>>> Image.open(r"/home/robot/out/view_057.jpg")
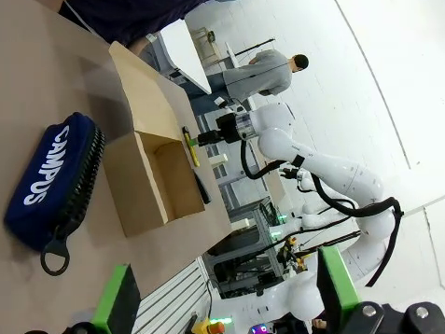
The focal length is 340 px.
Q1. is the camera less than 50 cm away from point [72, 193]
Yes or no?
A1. Yes.

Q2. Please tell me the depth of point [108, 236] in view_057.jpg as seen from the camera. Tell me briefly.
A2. Roughly 55.7 cm.

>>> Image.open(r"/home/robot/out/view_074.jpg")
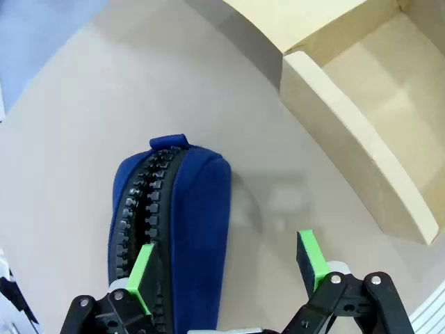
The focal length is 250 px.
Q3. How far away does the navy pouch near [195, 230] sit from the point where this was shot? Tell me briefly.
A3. Roughly 18.3 cm.

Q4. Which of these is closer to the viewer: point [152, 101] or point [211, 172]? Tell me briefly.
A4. Point [211, 172], by the look of it.

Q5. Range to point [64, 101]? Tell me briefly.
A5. Looks like 30.1 cm.

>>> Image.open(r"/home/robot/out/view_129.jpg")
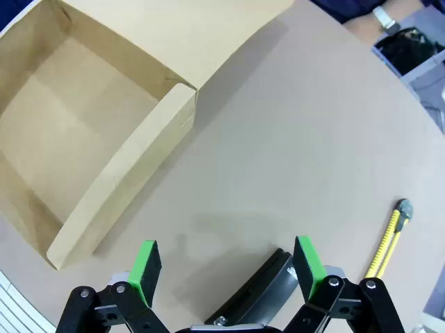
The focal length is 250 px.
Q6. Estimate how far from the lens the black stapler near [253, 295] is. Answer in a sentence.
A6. I'd estimate 22.1 cm.

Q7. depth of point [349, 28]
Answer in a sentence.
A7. That's 36.8 cm.

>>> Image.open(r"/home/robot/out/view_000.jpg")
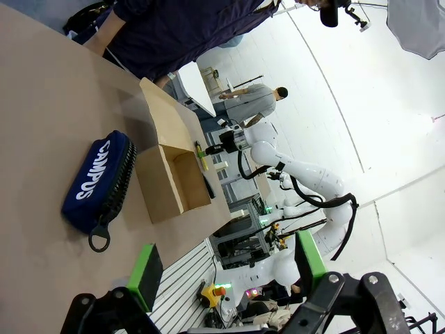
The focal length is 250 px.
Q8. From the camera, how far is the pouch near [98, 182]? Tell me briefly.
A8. 37.9 cm.

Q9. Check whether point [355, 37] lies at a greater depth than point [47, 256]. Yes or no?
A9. Yes.

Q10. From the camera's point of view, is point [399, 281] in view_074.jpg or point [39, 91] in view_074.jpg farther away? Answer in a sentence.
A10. Point [39, 91] in view_074.jpg is farther.

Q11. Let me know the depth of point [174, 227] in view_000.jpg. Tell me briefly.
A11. Roughly 70.4 cm.

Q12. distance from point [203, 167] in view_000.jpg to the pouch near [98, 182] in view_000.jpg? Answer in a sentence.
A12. I'd say 75.7 cm.

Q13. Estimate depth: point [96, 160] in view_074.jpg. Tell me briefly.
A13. Close to 28.1 cm.

